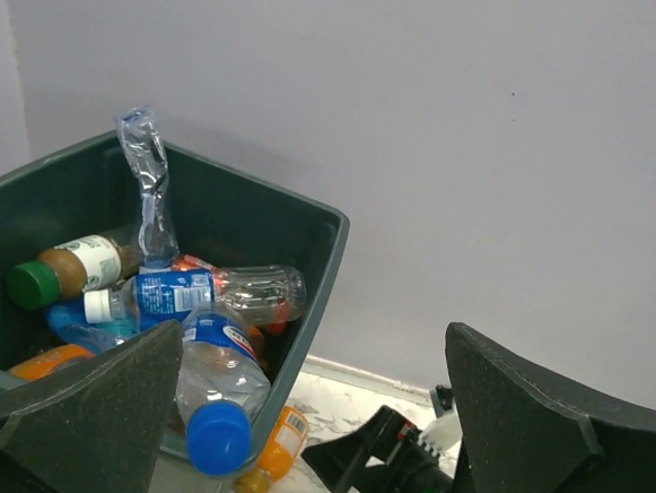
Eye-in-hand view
(1) A person stands in front of the camera, facing it. Which of their hands, left or right, is nearer to the bottle at column 89, row 262?
Solution: right
(2) Would tapping the white cap at column 97, row 302 from the left move it closer to the middle of the image?
Solution: yes
